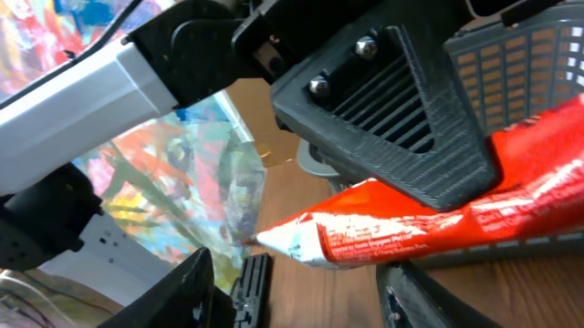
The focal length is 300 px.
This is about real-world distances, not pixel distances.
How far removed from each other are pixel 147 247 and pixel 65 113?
1.271m

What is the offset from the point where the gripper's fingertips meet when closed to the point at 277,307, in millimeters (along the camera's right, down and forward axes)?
(-21, 239, 461)

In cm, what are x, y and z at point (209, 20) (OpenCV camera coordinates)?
(-4.6, -8.2, 17.1)

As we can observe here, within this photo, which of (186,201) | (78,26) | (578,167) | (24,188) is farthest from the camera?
(186,201)

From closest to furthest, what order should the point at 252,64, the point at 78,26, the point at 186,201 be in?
the point at 252,64, the point at 78,26, the point at 186,201

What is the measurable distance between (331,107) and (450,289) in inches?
18.55

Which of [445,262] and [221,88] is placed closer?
[221,88]

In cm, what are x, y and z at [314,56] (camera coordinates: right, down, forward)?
(1.0, -4.2, 11.8)

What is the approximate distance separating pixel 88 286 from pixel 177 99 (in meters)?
0.257

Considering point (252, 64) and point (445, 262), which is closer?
point (252, 64)

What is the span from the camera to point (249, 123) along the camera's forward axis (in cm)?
89.4

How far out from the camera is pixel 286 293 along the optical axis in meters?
0.571

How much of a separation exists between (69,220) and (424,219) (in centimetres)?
34.0

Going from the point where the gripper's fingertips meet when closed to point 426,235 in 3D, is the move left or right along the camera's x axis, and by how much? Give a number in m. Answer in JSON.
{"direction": "right", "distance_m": 0.032}

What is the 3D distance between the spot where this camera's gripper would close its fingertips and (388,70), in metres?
0.075

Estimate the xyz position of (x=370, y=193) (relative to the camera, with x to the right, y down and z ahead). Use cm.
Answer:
(2.3, 0.9, 8.3)

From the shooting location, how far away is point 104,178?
108.8 centimetres

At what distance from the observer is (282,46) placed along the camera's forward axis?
12.7cm

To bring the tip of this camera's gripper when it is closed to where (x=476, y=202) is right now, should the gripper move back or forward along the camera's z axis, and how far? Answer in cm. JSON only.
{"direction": "back", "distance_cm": 3.1}

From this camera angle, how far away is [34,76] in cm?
83.6

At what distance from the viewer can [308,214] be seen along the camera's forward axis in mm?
91

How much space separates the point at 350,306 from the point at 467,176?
19.72 inches

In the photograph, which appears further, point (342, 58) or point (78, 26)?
point (78, 26)

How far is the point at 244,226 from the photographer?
1167 millimetres

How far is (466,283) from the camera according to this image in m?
0.452

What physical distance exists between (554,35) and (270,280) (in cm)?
65.1

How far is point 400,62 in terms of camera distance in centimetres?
10.0
